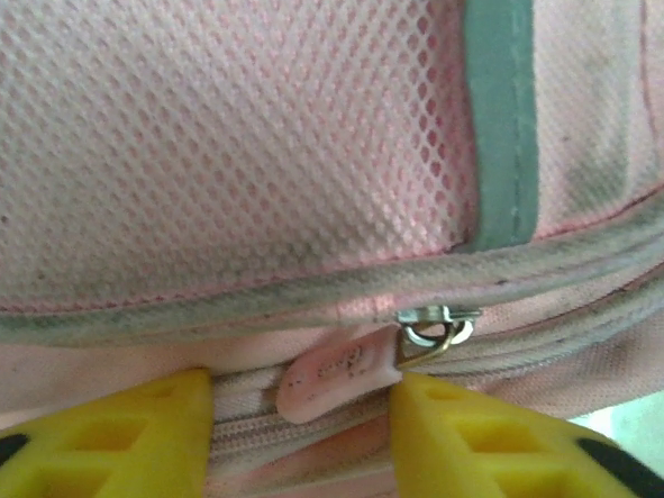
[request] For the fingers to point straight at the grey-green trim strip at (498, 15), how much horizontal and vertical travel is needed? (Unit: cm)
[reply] Right by 2.6 centimetres and up by 7.2 centimetres
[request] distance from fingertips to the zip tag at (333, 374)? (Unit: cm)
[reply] 1.7 centimetres
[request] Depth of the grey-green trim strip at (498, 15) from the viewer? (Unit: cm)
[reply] 5.9 centimetres
